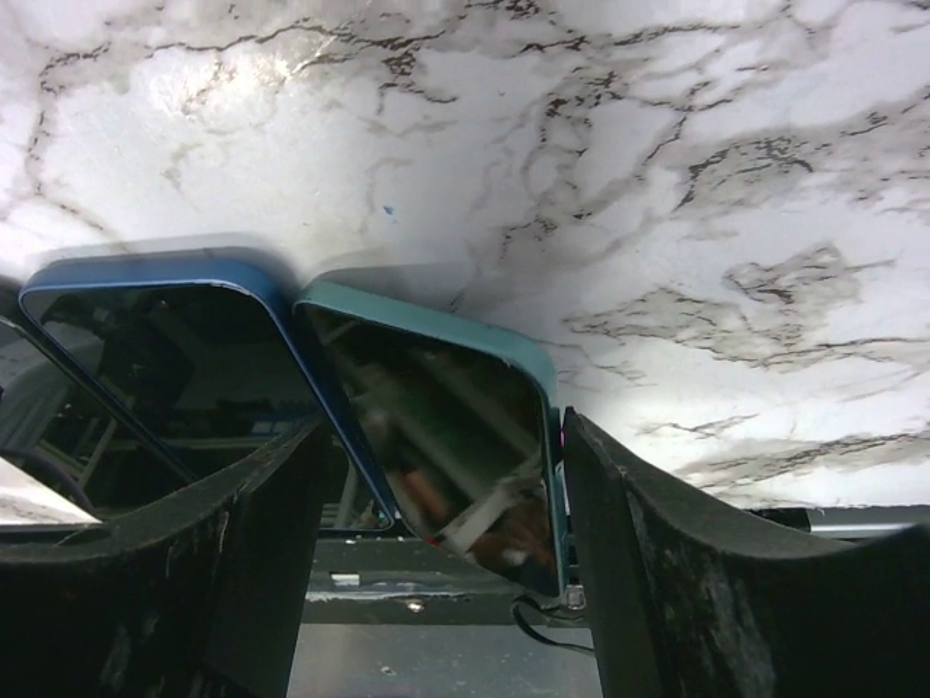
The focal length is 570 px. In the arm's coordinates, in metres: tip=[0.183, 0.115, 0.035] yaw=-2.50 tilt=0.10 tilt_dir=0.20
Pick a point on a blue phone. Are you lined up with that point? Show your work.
Blue phone: pixel (201, 356)
Going straight down, the gripper lands at: (450, 393)
Gap right in the picture ≈ -0.070 m
Gap up in the picture ≈ 0.005 m
Picture right, in the arm's axes = (cos(yaw), sin(yaw)) = (cos(-2.50), sin(-2.50)) = (-0.801, -0.598)
Picture up, in the arm's axes = (-sin(yaw), cos(yaw)) = (0.598, -0.801)
Move = gap right · picture right + gap up · picture up = -0.070 · (-0.801, -0.598) + 0.005 · (0.598, -0.801) = (0.059, 0.038) m
New position = tip + move = (0.183, 0.115) + (0.059, 0.038) = (0.242, 0.153) m
Length of the move = √(0.059² + 0.038²) = 0.070 m
Lined up (within 0.02 m)? 0.070 ≥ 0.02, so no
